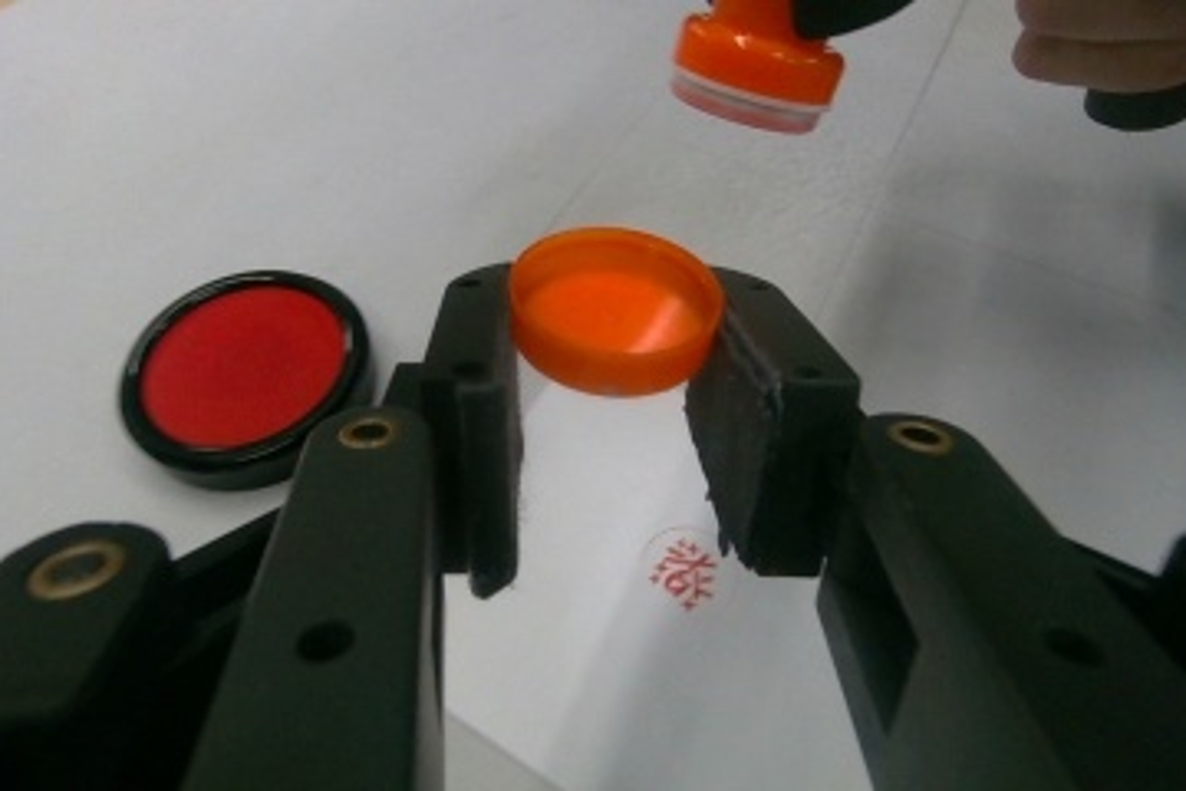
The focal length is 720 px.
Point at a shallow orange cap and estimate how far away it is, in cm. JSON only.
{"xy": [617, 304], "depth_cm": 8.6}
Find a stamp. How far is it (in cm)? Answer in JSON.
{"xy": [756, 67], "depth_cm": 10.5}
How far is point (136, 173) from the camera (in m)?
0.264
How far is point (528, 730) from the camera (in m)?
0.157
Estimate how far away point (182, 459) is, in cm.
18.2
